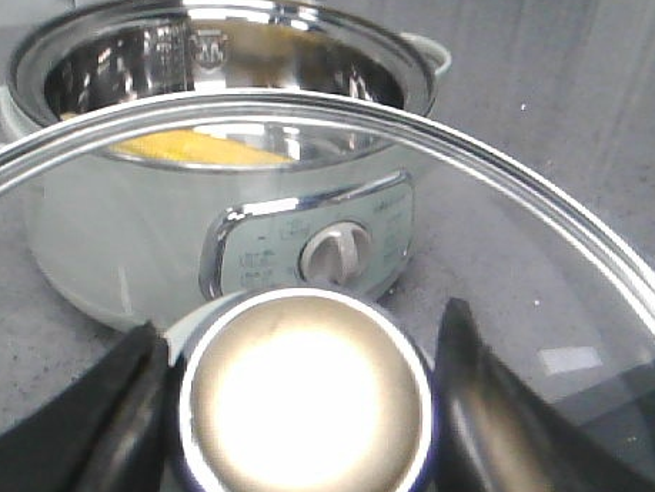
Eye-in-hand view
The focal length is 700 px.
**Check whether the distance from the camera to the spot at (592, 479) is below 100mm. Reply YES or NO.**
YES

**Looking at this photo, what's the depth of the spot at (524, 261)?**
I'd say 492mm.

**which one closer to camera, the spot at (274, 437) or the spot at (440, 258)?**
Looks like the spot at (274, 437).

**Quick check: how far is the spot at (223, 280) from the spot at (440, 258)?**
Around 198mm, point to point.

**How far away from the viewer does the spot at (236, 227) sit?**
Close to 324mm.

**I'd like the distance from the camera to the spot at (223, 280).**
Roughly 338mm.

